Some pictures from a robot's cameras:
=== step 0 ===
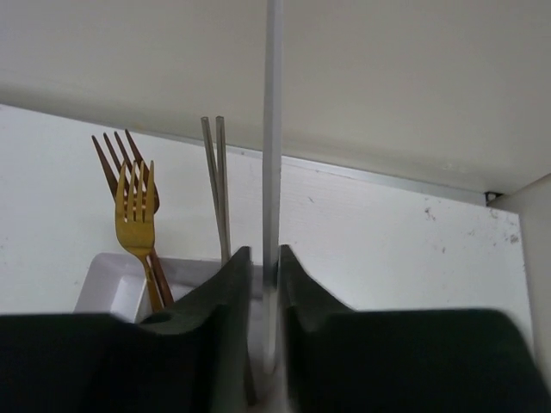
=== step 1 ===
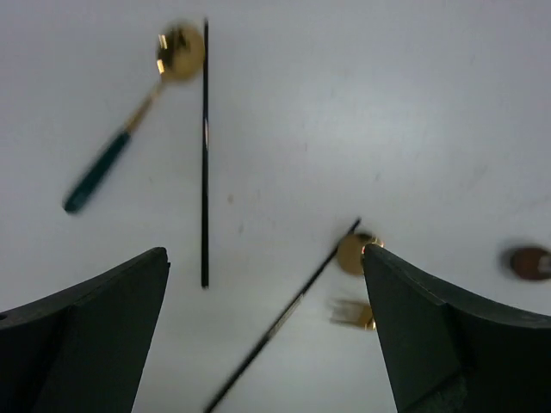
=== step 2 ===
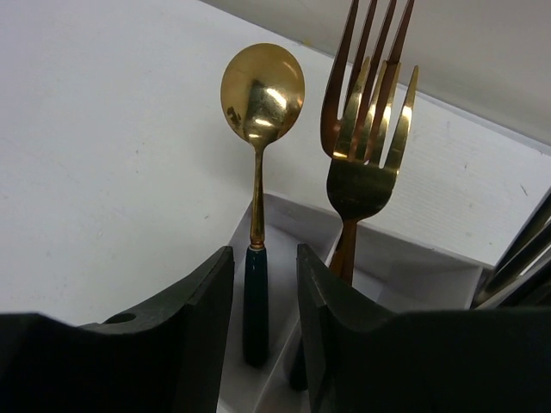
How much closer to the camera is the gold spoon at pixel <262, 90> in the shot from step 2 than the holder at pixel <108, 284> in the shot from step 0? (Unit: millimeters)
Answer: 121
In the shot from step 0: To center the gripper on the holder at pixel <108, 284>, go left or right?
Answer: left
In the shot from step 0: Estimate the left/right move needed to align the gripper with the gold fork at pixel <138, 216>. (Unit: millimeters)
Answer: 75 left
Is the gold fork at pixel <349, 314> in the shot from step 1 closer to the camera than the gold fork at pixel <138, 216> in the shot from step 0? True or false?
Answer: false
